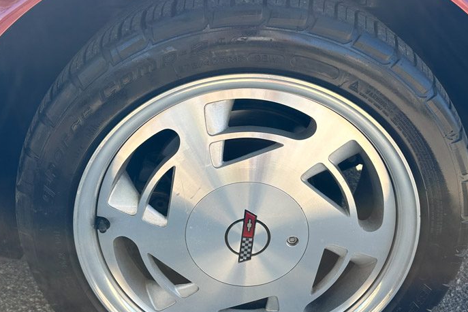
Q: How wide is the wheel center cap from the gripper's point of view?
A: 16.7 cm.
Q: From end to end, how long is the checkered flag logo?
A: 6.8 cm.
